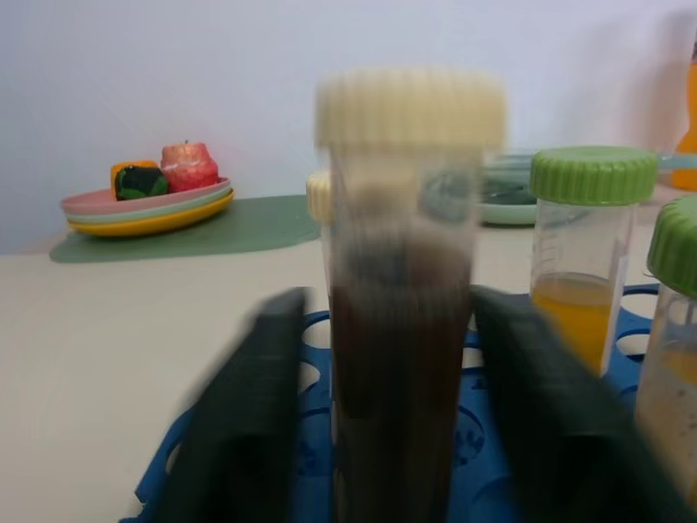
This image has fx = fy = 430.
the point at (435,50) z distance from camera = 519 millimetres.
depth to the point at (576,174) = 118 millimetres.
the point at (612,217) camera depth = 120 millimetres.
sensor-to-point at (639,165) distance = 115 millimetres.
